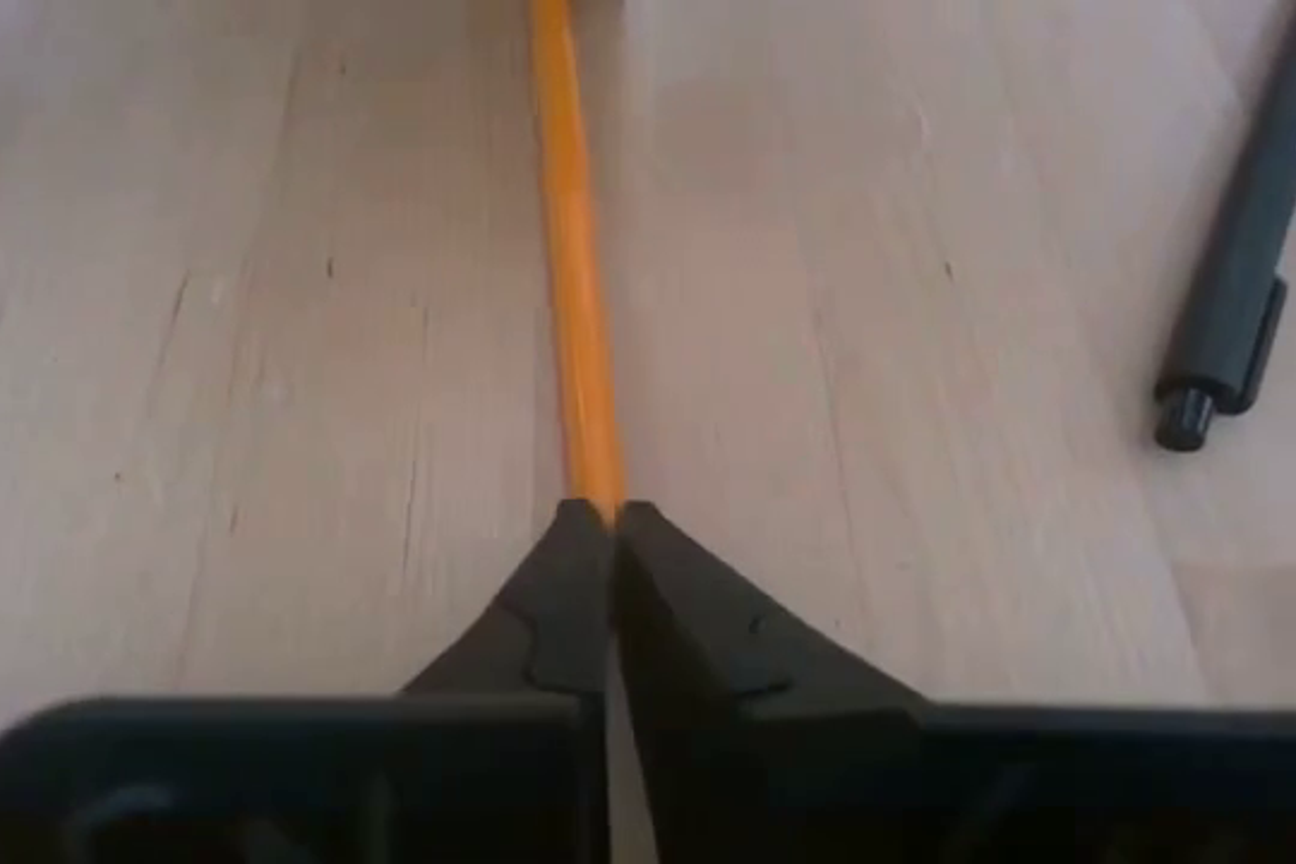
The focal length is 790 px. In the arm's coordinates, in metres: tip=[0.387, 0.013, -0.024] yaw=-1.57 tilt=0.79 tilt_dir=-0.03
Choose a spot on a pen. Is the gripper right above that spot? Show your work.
Pen: pixel (1234, 265)
Going straight down, the gripper lands at: (613, 565)
Offset right in the image ≈ 0.102 m
Offset up in the image ≈ 0.050 m
Image right, in the arm's axes = (cos(yaw), sin(yaw)) = (cos(-1.57), sin(-1.57)) = (0.001, -1.000)
Image up, in the arm's axes = (-sin(yaw), cos(yaw)) = (1.000, 0.001)
Move = offset right · image right + offset up · image up = 0.102 · (0.001, -1.000) + 0.050 · (1.000, 0.001) = (0.050, -0.102) m
Target = tip + move = (0.387, 0.013) + (0.050, -0.102) = (0.437, -0.089) m
Distance to move = √(0.050² + (-0.102)²) = 0.114 m
Lined up (within 0.02 m)? 0.114 ≥ 0.02, so no
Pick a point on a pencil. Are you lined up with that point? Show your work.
Pencil: pixel (577, 313)
Going straight down, the gripper lands at: (613, 565)
Offset right in the image ≈ -0.005 m
Offset up in the image ≈ 0.039 m
Image right, in the arm's axes = (cos(yaw), sin(yaw)) = (cos(-1.57), sin(-1.57)) = (0.001, -1.000)
Image up, in the arm's axes = (-sin(yaw), cos(yaw)) = (1.000, 0.001)
Move = offset right · image right + offset up · image up = -0.005 · (0.001, -1.000) + 0.039 · (1.000, 0.001) = (0.039, 0.005) m
Target = tip + move = (0.387, 0.013) + (0.039, 0.005) = (0.426, 0.018) m
Distance to move = √(0.039² + 0.005²) = 0.039 m
Lined up (within 0.02 m)? 0.039 ≥ 0.02, so no
